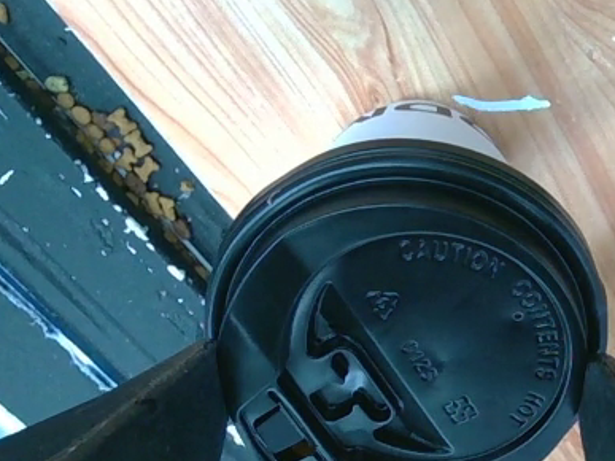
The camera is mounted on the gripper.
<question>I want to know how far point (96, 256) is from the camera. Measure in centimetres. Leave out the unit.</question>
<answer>29.6</answer>
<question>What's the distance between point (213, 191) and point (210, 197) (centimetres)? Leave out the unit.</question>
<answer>2.1</answer>
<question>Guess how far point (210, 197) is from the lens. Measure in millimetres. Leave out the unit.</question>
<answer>292</answer>
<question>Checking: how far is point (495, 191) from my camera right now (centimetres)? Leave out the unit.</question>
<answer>12.8</answer>
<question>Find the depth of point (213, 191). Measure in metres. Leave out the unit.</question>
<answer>0.272</answer>
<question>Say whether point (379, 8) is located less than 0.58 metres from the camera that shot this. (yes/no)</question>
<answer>Yes.</answer>
